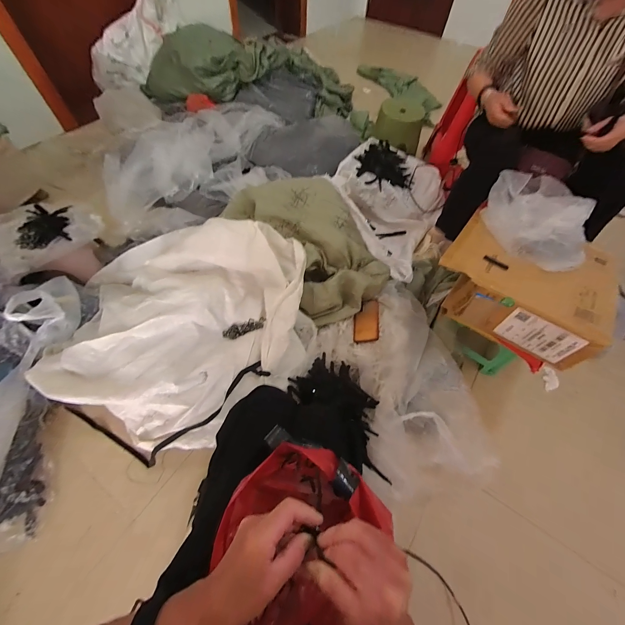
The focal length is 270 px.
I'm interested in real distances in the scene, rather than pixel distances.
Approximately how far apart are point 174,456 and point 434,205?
1401 millimetres

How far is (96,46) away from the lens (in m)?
1.509

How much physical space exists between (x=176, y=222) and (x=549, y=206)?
3.896ft

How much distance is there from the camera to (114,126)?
1266mm

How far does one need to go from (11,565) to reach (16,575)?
0.026 m

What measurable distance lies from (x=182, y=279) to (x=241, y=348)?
0.986ft

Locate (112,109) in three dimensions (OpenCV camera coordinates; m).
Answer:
(-0.910, -0.925, 1.235)

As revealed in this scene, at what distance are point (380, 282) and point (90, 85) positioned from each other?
7.247 ft

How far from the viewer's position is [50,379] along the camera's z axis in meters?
0.679

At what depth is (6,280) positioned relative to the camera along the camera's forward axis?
845mm

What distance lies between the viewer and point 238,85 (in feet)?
5.342

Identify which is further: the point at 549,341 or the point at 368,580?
the point at 549,341

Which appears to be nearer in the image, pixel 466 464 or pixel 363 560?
pixel 363 560

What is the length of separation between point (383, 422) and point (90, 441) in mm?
834

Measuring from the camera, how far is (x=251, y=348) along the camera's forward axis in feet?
2.477

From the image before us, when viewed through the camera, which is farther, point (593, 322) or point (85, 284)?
point (85, 284)

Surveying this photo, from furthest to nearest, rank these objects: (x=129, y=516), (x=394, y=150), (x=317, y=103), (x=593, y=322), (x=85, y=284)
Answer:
(x=317, y=103)
(x=394, y=150)
(x=85, y=284)
(x=129, y=516)
(x=593, y=322)

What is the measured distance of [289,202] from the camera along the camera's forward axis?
94.2 cm

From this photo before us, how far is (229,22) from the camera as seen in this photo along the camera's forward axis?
1.923 metres

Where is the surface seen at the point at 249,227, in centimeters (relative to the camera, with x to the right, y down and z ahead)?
(-18.1, -24.2, 77.7)

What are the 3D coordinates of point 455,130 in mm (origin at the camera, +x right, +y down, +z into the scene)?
(678, -863, 1288)

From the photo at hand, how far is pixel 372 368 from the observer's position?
0.803 metres

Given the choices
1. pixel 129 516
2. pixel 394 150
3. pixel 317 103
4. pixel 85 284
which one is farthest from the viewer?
pixel 317 103
